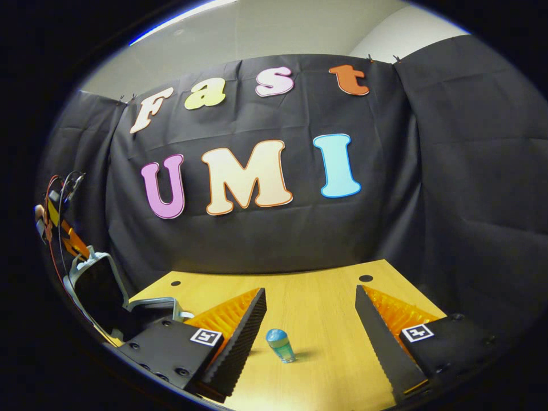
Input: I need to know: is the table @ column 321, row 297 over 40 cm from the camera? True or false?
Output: True
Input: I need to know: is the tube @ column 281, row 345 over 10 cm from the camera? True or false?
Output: True
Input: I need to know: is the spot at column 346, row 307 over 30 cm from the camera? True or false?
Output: True
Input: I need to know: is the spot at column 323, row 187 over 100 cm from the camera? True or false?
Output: False
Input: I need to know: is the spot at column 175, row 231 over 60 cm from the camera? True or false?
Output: True
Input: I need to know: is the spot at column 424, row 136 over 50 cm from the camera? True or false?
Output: True
